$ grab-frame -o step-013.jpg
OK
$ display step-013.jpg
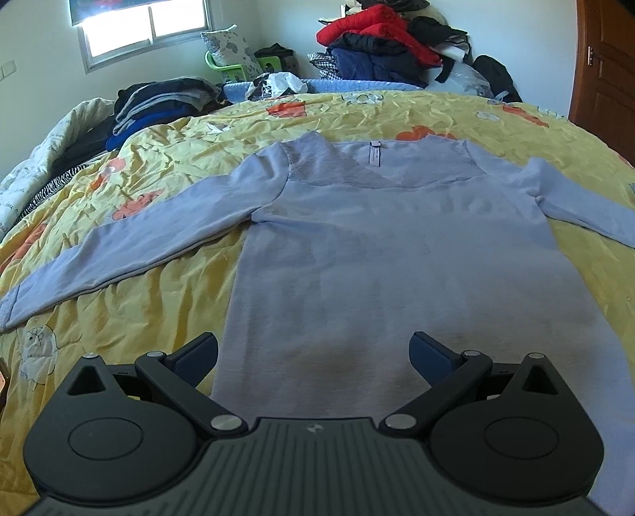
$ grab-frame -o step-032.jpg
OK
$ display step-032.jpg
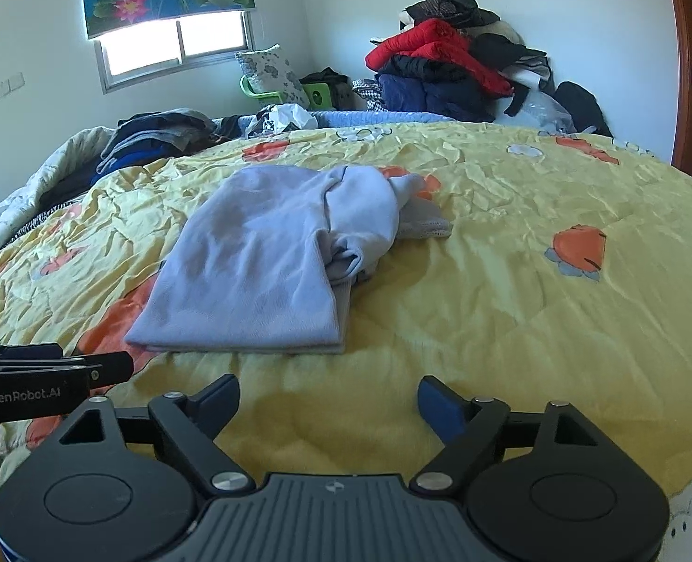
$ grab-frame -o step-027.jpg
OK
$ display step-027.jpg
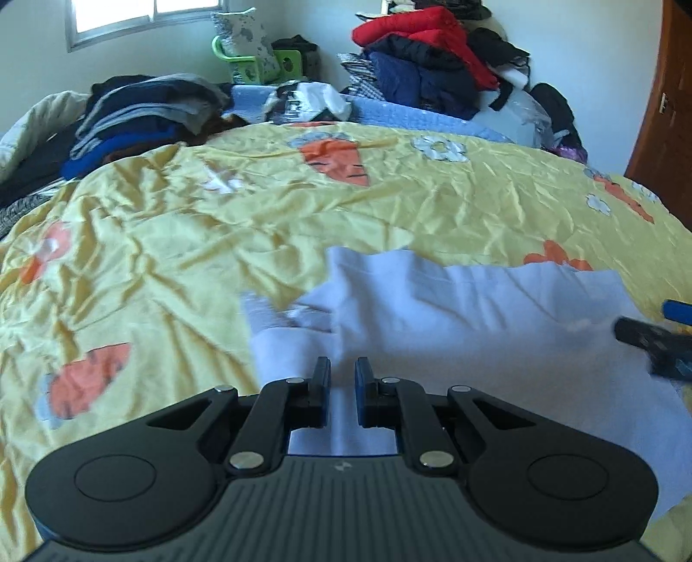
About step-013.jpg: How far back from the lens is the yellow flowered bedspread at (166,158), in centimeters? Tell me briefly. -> The depth is 43.2 cm.
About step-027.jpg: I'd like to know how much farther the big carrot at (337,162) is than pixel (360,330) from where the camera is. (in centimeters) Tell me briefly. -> Looks like 19.8 cm.
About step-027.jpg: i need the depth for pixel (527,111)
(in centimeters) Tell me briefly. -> It's roughly 117.6 cm from the lens.
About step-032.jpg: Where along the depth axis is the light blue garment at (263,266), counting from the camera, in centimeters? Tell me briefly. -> I'd say 22.6 cm.
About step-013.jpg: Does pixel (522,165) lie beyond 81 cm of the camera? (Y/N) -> N
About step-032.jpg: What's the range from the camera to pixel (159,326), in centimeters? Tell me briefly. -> 19.2 cm, roughly.
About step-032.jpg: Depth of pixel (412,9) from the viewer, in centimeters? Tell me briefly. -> 134.5 cm.
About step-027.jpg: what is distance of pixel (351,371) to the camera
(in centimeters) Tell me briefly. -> It's about 17.4 cm away.
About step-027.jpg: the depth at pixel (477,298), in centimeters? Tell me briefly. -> That's 23.8 cm.
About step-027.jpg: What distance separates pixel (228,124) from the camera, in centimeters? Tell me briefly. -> It's roughly 52.6 cm from the lens.
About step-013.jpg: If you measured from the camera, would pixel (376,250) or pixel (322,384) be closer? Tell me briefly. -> I'd say pixel (322,384).
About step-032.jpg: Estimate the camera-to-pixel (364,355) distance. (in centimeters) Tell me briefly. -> Pixel (364,355) sits about 17.7 cm away.
